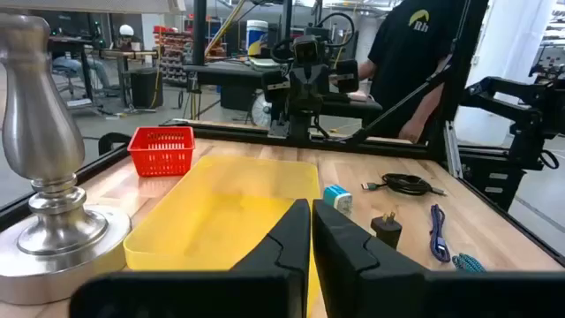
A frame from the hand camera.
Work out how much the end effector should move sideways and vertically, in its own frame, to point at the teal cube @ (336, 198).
6.9 centimeters right, 14.8 centimeters down
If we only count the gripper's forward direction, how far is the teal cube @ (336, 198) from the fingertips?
Around 30.0 centimeters
